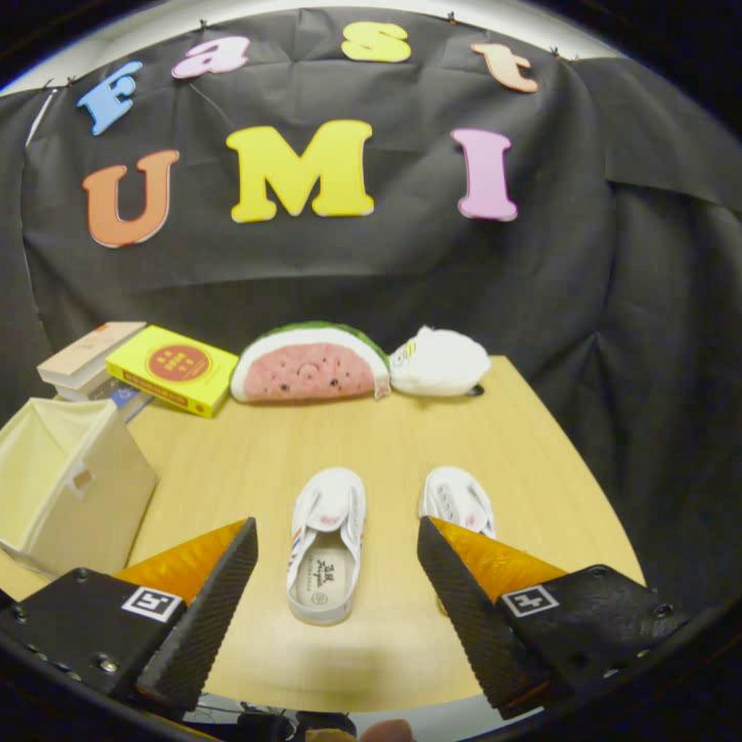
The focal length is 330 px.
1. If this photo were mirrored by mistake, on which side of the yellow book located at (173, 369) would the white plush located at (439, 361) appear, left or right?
Left.
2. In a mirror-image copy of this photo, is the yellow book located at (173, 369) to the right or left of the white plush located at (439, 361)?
Right.
